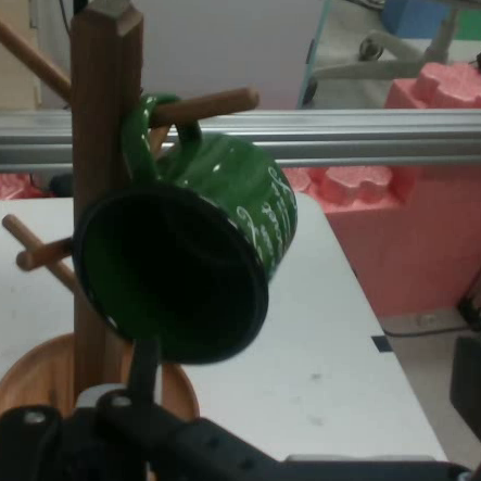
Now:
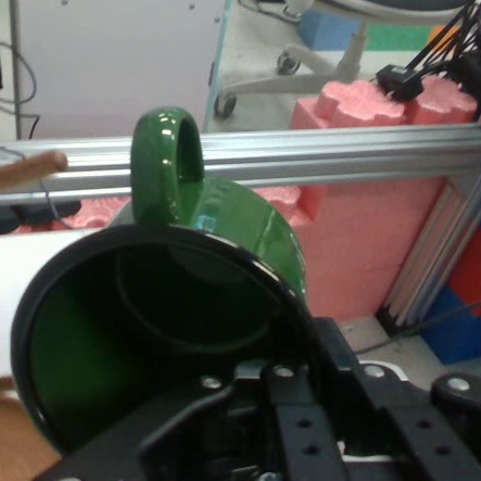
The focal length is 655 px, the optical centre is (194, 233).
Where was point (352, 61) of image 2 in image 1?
[441, 48]
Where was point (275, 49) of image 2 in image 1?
[357, 35]
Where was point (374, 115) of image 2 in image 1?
[474, 97]
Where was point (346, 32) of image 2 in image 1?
[435, 19]
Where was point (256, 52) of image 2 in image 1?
[338, 38]
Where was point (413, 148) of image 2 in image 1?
out of view
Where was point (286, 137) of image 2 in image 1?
[385, 115]
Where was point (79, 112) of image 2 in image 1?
[177, 86]
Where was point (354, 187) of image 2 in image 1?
[448, 170]
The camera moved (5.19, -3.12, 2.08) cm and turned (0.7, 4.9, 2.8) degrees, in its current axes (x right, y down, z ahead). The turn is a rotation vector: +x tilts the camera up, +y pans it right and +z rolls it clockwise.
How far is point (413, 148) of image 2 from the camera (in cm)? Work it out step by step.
Match in image 1: out of view, so can't triangulate
Depth ≈ 101.8 cm
